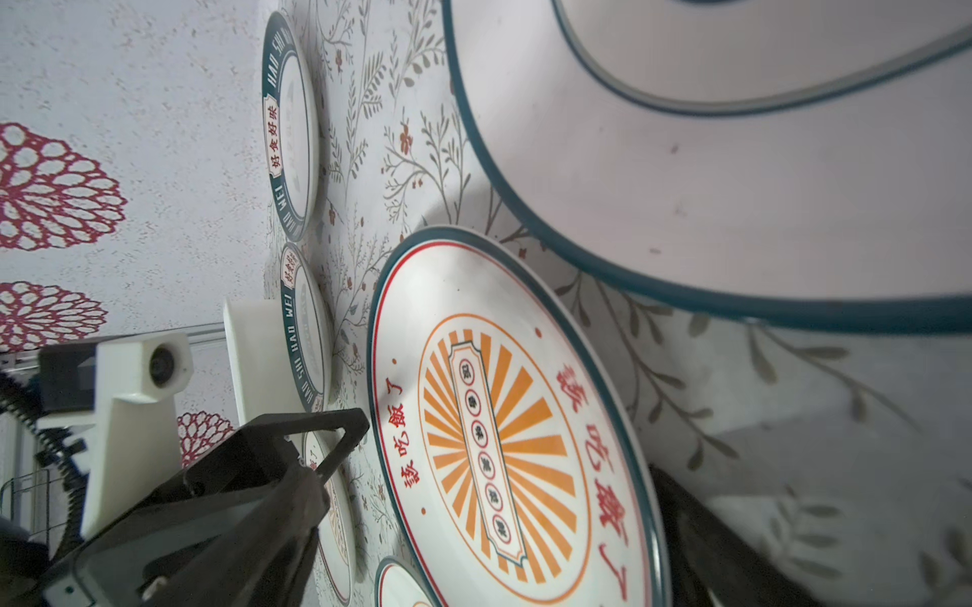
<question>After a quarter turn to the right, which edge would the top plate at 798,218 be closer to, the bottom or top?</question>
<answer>bottom</answer>
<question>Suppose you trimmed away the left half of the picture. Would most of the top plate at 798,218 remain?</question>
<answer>yes</answer>
